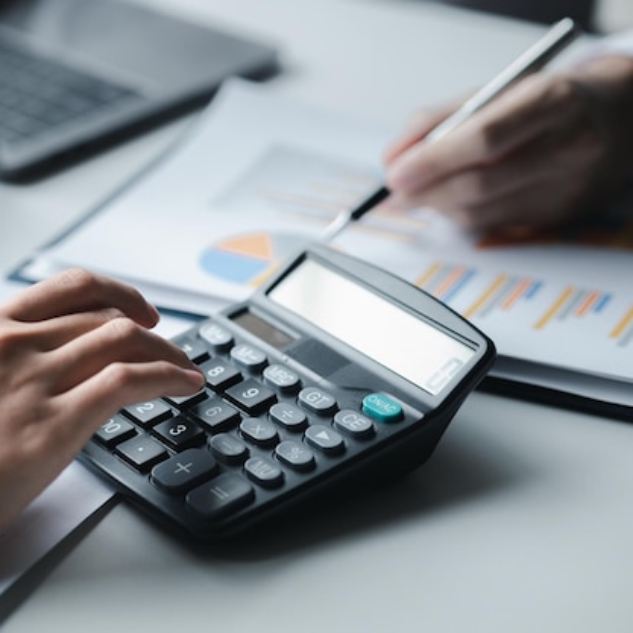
**Question:** Give an estimate of the distance between the black calculator seen at column 296, row 396 and the pen seen at column 472, row 107.
**Answer:** About 0.181 metres

**Question:** Length of the pen?
**Answer:** About 0.135 metres

**Question:** From where this photo was taken, how far away is the pen?
**Answer:** About 0.699 metres

